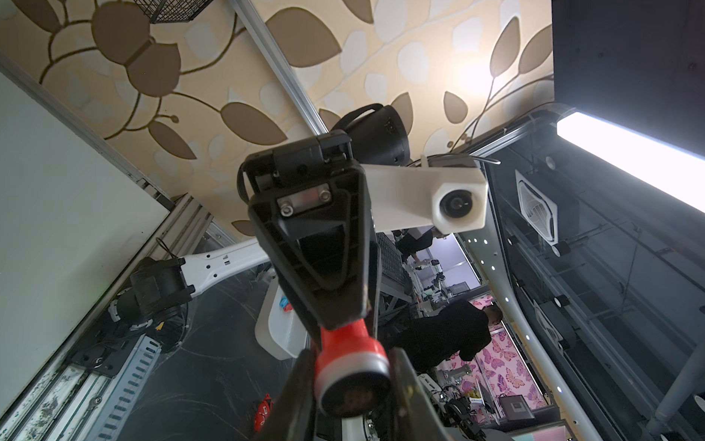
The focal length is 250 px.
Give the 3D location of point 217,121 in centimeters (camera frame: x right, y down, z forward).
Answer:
(-31.3, -21.5, 58.2)

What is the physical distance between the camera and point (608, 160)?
1.418 feet

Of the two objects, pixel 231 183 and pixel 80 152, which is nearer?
pixel 80 152

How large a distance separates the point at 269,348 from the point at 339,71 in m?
0.669

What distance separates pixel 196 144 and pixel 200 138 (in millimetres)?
17

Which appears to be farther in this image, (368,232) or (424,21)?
(424,21)

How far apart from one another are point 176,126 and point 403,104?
53.1 cm

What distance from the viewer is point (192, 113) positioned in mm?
570

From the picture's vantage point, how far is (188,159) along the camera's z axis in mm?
630

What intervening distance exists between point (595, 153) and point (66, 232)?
0.931 metres

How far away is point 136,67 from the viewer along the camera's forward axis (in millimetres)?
513

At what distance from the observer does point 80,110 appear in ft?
1.801

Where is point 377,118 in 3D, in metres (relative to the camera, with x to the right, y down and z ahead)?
(0.026, -0.099, 0.259)

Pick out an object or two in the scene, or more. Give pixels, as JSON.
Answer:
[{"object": "white band", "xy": [351, 360]}]

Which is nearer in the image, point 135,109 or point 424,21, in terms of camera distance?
point 424,21

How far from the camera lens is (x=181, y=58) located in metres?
0.509

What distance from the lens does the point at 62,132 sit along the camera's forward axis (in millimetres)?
472

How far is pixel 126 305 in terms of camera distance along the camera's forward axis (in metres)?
0.397
